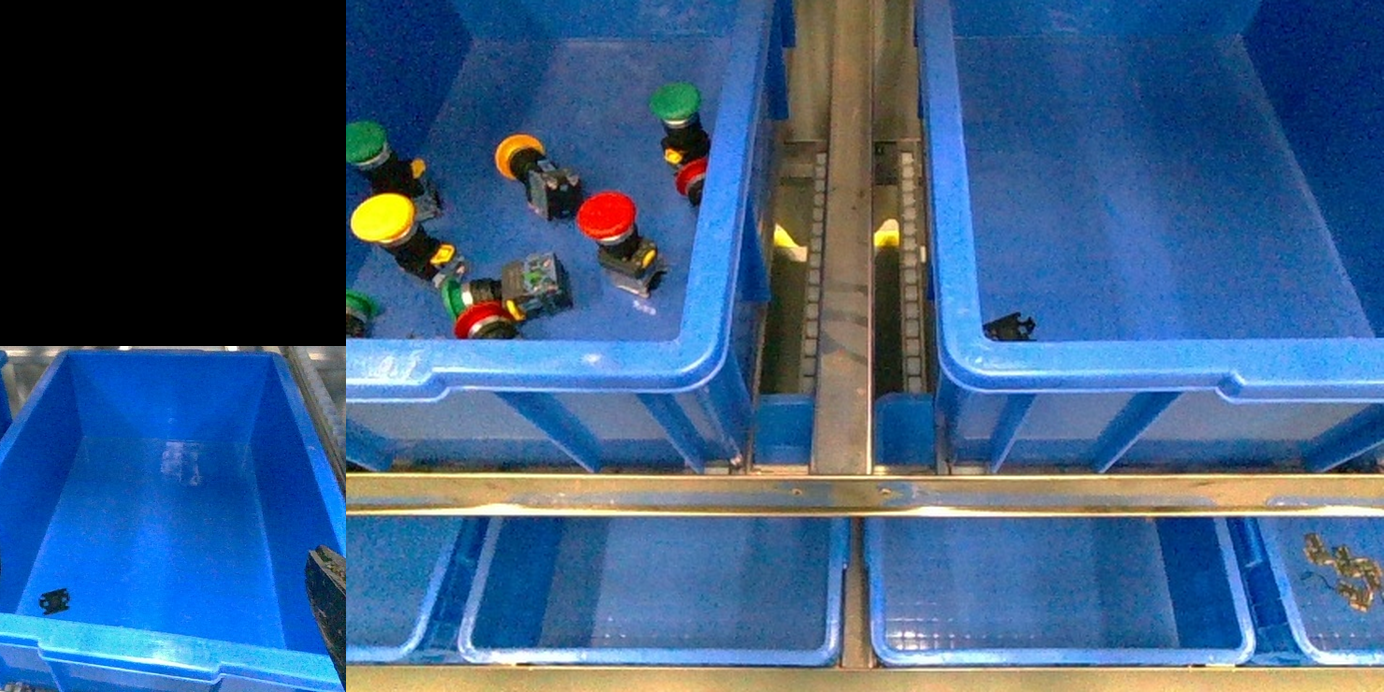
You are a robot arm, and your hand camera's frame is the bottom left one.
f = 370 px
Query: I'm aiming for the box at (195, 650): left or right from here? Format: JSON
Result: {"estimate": "right"}
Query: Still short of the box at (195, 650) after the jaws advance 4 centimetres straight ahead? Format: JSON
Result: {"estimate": true}
